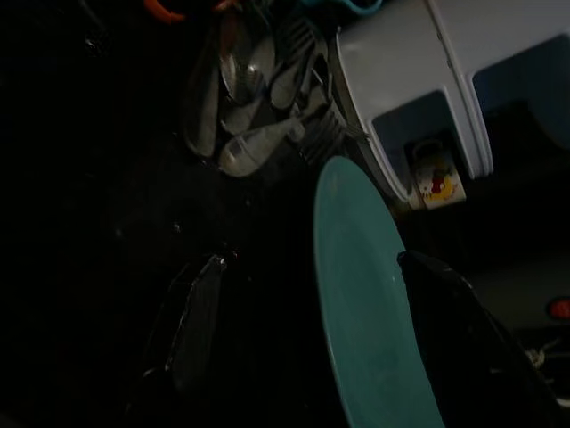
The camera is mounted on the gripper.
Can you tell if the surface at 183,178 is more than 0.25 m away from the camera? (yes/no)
no
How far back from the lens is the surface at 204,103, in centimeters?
15.7 cm
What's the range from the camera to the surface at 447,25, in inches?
13.5 in
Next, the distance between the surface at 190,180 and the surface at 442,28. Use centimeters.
31.9 cm
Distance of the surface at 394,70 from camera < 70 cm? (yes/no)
yes
